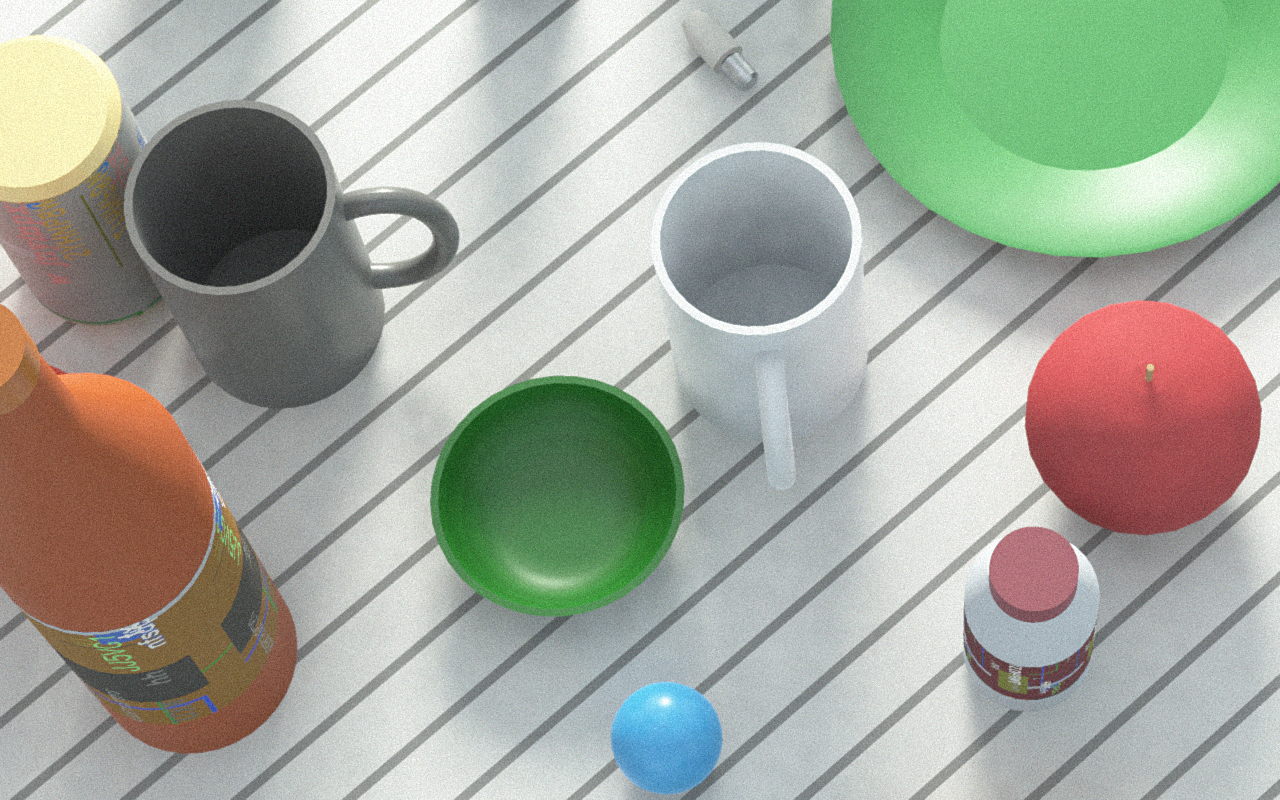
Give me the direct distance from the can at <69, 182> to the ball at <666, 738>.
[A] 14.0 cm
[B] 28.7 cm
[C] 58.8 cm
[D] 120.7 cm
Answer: [B]
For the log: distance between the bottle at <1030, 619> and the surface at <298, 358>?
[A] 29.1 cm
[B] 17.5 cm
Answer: [A]
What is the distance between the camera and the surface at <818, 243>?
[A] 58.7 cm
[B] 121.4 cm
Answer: [B]
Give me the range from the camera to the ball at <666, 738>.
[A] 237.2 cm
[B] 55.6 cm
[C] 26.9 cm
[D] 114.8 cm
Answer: [D]
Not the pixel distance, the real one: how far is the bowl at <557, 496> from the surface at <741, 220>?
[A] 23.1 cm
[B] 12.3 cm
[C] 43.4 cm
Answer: [B]
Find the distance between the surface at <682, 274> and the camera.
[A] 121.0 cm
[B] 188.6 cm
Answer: [A]
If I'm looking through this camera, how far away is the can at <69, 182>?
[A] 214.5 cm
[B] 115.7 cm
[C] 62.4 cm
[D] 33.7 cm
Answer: [B]
